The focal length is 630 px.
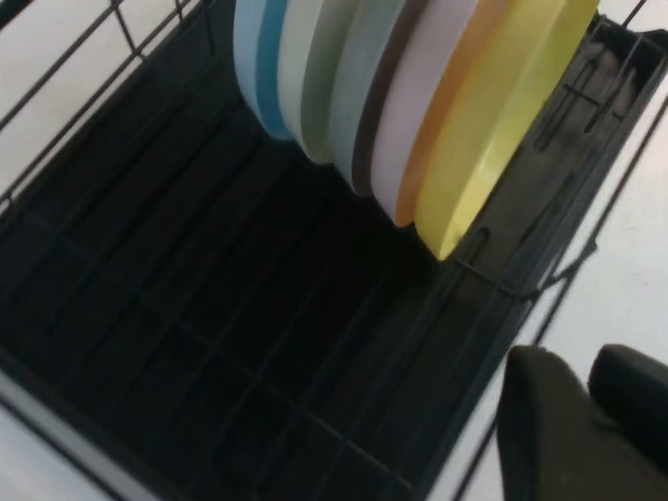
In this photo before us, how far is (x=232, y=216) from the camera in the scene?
40.3cm

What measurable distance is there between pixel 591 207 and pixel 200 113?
0.866ft

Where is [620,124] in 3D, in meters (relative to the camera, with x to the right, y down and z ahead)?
(0.191, -0.088, 0.416)

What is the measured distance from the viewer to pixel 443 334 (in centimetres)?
37.3

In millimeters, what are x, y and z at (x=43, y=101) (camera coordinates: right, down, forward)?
(-194, -108, 436)

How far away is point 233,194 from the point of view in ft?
1.339

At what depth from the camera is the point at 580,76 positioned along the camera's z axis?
433mm

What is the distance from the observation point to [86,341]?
0.377 metres

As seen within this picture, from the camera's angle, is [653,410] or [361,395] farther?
[361,395]

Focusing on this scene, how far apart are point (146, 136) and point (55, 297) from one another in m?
0.121

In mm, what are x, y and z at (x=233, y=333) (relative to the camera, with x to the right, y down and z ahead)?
(-56, 45, 378)

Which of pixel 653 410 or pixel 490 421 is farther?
pixel 490 421

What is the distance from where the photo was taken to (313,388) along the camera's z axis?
0.366 meters

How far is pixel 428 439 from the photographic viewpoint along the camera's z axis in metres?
0.352

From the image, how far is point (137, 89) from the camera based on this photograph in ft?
1.436

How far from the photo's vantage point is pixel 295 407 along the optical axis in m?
0.362

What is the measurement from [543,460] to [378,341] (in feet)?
0.986

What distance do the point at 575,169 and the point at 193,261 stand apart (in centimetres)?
25.0

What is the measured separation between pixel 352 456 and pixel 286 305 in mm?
96

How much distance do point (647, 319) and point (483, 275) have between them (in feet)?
0.330

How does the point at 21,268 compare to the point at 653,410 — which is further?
the point at 21,268
